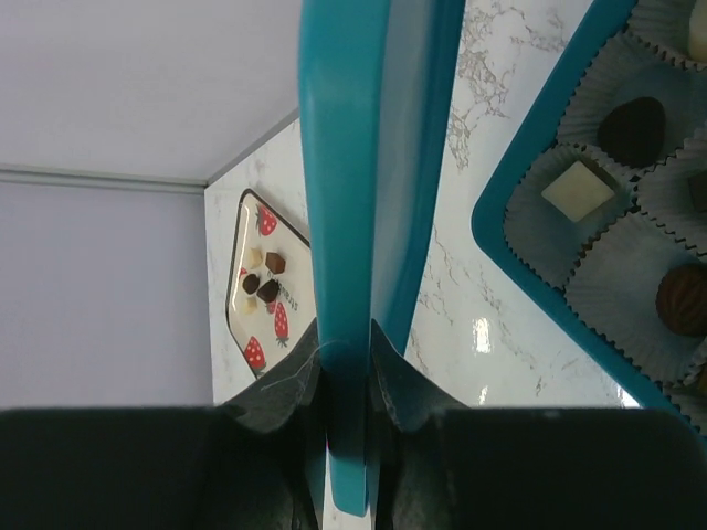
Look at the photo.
what depth is the spot at (351, 229) at
a: 3.1 inches
b: 1.6 inches
c: 6.2 inches
a
what depth is the teal lid at (370, 166) at
a: 5.6 inches
b: 2.8 inches
c: 10.9 inches
b
what depth is the teal box at (503, 250) at
a: 5.9 inches
b: 3.4 inches
c: 10.4 inches
d: 18.3 inches
c
what depth is the strawberry-print tray at (245, 320) at
a: 29.1 inches
b: 63.8 inches
a
